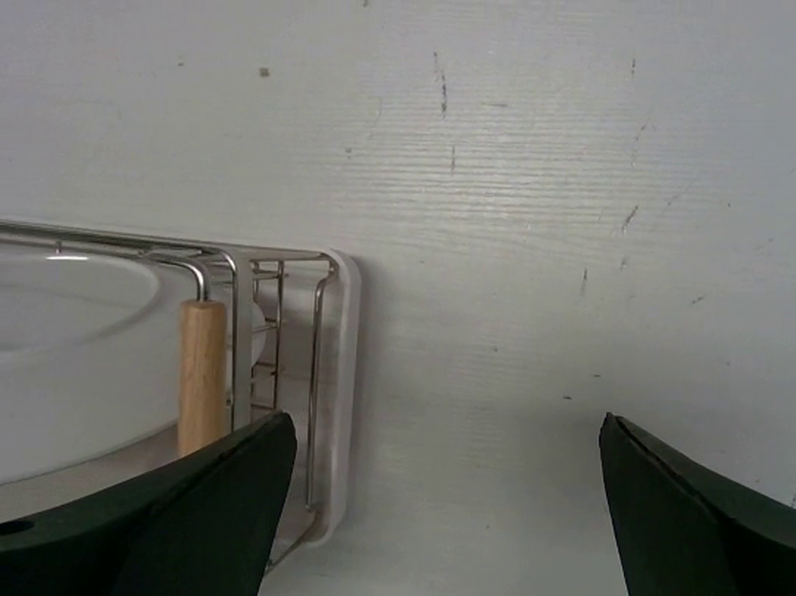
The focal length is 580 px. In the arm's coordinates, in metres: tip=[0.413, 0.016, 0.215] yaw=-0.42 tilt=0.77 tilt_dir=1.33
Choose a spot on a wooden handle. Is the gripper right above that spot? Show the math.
Wooden handle: pixel (200, 426)
Spot straight below the gripper: (520, 345)
Error right in the image ≈ -0.087 m
Error up in the image ≈ -0.011 m
Image right, in the arm's axes = (cos(yaw), sin(yaw)) = (cos(-0.42), sin(-0.42)) = (0.913, -0.408)
Image up, in the arm's axes = (-sin(yaw), cos(yaw)) = (0.408, 0.913)
Move = error right × image right + error up × image up = -0.087 × (0.913, -0.408) + (-0.011) × (0.408, 0.913) = (-0.084, 0.025) m
New position = tip + move = (0.413, 0.016) + (-0.084, 0.025) = (0.329, 0.041) m
Distance to move = √((-0.084)² + 0.025²) = 0.088 m
Lined up (within 0.02 m)? 0.088 ≥ 0.02, so no
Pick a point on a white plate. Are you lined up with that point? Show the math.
White plate: pixel (90, 323)
Spot straight below the gripper: (520, 345)
Error right in the image ≈ -0.171 m
Error up in the image ≈ 0.019 m
Image right, in the arm's axes = (cos(yaw), sin(yaw)) = (cos(-0.42), sin(-0.42)) = (0.913, -0.408)
Image up, in the arm's axes = (-sin(yaw), cos(yaw)) = (0.408, 0.913)
Move = error right × image right + error up × image up = -0.171 × (0.913, -0.408) + 0.019 × (0.408, 0.913) = (-0.148, 0.087) m
New position = tip + move = (0.413, 0.016) + (-0.148, 0.087) = (0.265, 0.103) m
Distance to move = √((-0.148)² + 0.087²) = 0.172 m
Lined up (within 0.02 m)? 0.172 ≥ 0.02, so no
